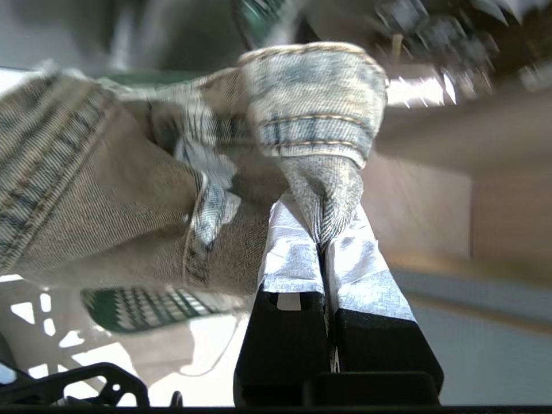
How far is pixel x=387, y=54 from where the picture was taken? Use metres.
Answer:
~0.563 m
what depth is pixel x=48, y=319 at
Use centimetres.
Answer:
~75.5 cm
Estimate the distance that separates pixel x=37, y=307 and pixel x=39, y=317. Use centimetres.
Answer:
~1.9 cm
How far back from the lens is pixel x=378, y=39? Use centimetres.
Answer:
~52.6 cm
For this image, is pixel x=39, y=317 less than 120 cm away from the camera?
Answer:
Yes
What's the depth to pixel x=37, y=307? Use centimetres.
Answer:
~74.9 cm
